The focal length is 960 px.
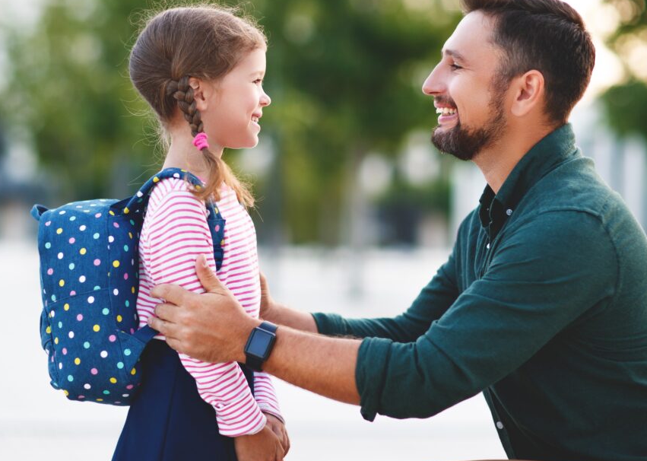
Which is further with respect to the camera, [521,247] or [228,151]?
[228,151]

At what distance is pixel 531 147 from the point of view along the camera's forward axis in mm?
2704

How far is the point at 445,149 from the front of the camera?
9.24 feet

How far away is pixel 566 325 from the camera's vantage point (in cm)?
236

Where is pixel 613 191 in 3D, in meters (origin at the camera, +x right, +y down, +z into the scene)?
(0.78, -0.11, 2.58)

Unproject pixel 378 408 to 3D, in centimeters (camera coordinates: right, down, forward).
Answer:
(13, 42, 226)

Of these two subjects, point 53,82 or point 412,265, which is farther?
point 412,265

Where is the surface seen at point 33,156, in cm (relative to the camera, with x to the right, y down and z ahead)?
(-893, -228, 2938)

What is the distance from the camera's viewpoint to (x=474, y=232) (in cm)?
290

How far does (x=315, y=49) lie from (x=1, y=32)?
602 inches

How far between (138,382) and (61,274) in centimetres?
33

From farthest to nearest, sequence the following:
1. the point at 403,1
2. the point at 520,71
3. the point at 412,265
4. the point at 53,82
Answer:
1. the point at 412,265
2. the point at 53,82
3. the point at 403,1
4. the point at 520,71

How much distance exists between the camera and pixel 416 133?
17660mm

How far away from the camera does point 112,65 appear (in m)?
21.3

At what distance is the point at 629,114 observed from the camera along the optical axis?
13.5 meters

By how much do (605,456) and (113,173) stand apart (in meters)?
24.2

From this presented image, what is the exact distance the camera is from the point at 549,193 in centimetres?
247

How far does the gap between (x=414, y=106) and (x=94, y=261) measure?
1491 cm

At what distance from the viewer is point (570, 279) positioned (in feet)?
7.49

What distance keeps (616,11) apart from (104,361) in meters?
9.94

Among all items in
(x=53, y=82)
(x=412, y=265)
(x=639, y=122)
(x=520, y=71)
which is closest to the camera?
(x=520, y=71)

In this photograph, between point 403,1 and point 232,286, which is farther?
point 403,1

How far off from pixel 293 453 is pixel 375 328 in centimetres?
327
